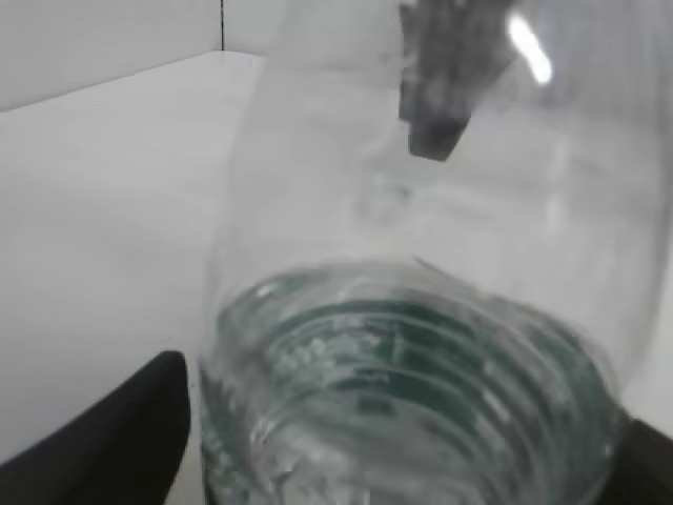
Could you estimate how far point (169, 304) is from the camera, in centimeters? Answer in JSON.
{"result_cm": 23.5}

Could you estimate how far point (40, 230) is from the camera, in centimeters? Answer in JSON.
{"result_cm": 27.6}

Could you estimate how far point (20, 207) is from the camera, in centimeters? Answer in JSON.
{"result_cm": 29.3}

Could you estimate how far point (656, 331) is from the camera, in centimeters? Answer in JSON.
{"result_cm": 24.9}

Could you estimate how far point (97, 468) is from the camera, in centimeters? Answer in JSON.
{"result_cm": 7.3}

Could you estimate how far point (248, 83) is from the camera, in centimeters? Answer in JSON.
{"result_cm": 54.3}

